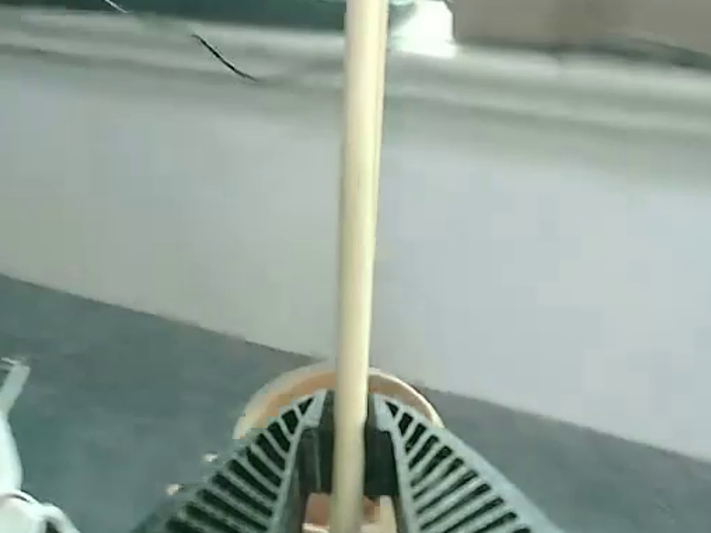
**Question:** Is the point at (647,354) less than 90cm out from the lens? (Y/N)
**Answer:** Y

